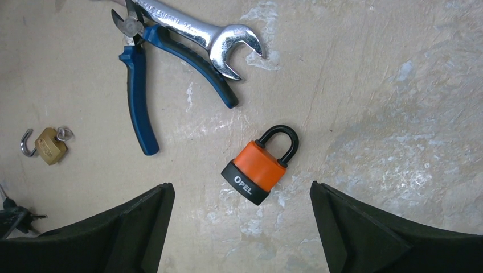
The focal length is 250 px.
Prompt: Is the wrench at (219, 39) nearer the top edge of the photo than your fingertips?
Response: Yes.

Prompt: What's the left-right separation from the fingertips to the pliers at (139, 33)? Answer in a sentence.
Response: The horizontal offset in the image from the tool tip to the pliers at (139, 33) is 9.9 centimetres left.

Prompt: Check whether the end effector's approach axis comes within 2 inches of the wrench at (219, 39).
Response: Yes

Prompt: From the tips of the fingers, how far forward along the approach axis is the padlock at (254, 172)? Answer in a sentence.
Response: Along the tool axis, the padlock at (254, 172) sits beyond the tool tip by 4.6 centimetres.

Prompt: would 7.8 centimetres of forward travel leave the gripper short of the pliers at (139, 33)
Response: Yes

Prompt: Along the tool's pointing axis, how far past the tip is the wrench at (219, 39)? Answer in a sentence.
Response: The approach depth from the fingertips to the wrench at (219, 39) is about 13.4 centimetres.

